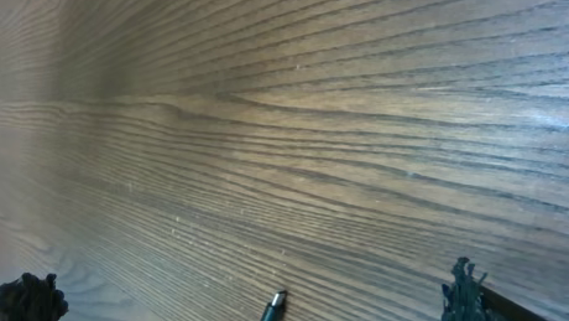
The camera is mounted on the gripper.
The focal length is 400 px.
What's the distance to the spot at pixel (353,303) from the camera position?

About 18.9cm.

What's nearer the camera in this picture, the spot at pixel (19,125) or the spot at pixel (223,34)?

The spot at pixel (223,34).

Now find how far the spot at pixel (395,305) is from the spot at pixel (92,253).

About 29.8cm.

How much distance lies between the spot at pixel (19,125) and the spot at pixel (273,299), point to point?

About 45.4cm.

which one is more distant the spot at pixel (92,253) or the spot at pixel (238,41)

The spot at pixel (92,253).

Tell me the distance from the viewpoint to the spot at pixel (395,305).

About 17.6cm.

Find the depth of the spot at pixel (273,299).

About 21.0cm.

